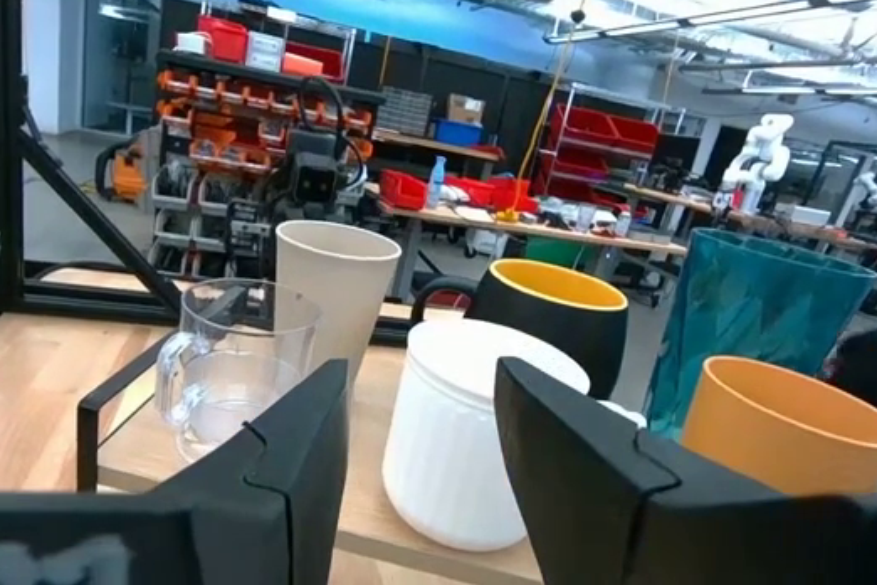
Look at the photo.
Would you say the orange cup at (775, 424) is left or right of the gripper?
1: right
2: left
1: right
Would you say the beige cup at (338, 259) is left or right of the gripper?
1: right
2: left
2: left
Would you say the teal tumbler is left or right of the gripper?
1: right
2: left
1: right
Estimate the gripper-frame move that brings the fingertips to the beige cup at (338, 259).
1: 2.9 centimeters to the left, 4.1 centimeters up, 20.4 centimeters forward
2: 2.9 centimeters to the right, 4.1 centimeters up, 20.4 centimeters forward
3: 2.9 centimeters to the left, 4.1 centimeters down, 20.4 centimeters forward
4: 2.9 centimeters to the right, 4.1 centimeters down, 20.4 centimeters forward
3: 2.9 centimeters to the left, 4.1 centimeters down, 20.4 centimeters forward
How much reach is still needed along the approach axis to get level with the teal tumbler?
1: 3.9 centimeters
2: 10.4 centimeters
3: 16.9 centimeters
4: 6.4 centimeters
3: 16.9 centimeters
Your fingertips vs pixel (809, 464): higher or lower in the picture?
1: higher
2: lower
1: higher
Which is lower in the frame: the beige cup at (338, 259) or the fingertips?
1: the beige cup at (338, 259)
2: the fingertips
2: the fingertips
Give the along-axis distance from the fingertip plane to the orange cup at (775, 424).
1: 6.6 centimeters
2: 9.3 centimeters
2: 9.3 centimeters
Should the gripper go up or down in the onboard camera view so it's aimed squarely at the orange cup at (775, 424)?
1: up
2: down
2: down
